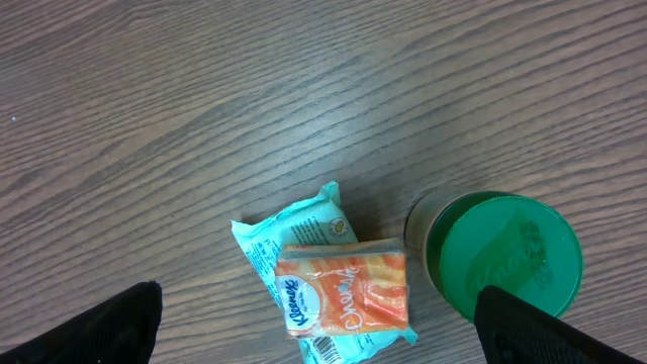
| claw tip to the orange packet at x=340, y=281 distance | 8.3 cm. |
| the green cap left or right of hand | Right. |
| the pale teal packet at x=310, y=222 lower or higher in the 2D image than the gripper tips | Higher. |
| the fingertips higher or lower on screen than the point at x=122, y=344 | Higher. |
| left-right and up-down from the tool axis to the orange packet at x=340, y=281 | Right: 1.0 cm, down: 5.1 cm. |
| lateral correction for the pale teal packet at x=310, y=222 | Left: 0.7 cm. |
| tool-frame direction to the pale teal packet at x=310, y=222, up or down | Down. |
